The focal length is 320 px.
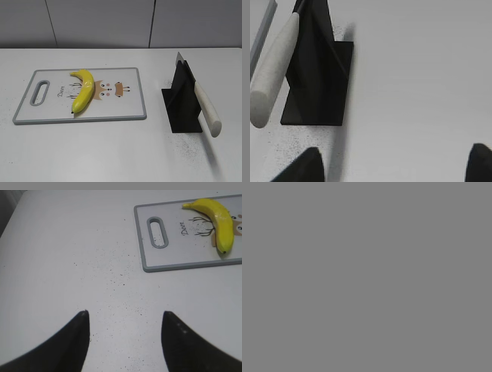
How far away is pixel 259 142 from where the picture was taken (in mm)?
404

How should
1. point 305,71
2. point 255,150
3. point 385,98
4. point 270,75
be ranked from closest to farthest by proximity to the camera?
point 270,75 < point 305,71 < point 255,150 < point 385,98

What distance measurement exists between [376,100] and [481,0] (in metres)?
0.289

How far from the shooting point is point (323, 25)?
0.431m

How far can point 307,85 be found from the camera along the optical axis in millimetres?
362

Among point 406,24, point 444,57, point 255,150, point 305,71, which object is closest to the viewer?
point 305,71

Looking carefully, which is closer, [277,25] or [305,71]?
[305,71]

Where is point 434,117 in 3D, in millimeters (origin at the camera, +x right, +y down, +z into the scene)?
(82, 35, 412)

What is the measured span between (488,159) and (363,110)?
33.2 centimetres

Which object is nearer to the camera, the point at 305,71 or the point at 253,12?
the point at 305,71

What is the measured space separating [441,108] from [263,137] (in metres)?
0.228

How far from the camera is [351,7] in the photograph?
56.8 cm

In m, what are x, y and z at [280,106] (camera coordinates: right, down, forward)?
(-0.119, 0.021, 0.438)

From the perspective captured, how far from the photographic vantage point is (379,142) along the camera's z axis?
39.3cm

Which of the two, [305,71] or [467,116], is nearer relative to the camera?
[305,71]

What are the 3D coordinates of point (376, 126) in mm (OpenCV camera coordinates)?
(7, 45, 409)

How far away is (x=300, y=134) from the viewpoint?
408 millimetres

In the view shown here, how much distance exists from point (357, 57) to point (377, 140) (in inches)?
5.84

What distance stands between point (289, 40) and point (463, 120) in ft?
0.763

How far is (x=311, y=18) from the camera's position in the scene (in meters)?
0.375

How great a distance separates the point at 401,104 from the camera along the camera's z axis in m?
0.429

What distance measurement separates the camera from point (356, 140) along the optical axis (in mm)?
397

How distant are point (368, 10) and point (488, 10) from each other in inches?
8.14
